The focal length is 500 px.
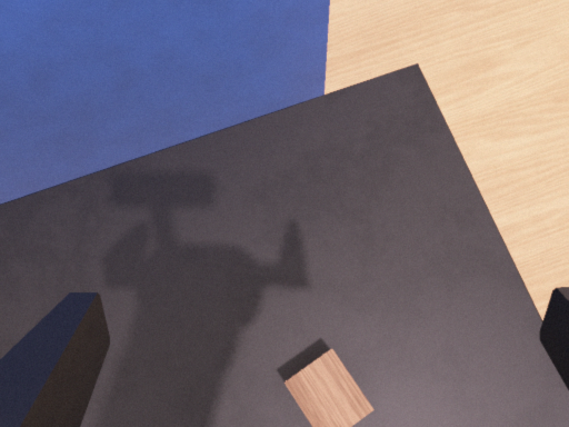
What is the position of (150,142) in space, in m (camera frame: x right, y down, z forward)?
(-0.262, -0.138, 0.985)

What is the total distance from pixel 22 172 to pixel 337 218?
2.340ft

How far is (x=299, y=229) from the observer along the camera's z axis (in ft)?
1.501

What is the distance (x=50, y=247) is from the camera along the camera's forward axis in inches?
18.27

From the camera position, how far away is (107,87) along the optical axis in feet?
2.556

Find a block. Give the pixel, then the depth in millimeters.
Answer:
[328,393], 383 millimeters

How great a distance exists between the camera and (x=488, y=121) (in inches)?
53.74

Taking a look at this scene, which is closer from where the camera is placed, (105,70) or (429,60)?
(105,70)

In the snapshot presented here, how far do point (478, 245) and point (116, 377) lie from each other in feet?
1.099

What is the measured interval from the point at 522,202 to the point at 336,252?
1.024 metres

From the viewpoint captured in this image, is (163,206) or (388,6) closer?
(163,206)

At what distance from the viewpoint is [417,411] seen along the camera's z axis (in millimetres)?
412

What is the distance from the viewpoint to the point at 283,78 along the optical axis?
930 millimetres

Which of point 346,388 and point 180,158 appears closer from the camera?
point 346,388

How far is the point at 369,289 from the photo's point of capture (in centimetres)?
44.0

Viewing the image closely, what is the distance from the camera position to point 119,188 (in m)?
0.477

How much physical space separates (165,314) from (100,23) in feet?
1.367

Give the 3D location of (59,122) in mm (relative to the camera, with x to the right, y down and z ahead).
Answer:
(-368, -148, 823)
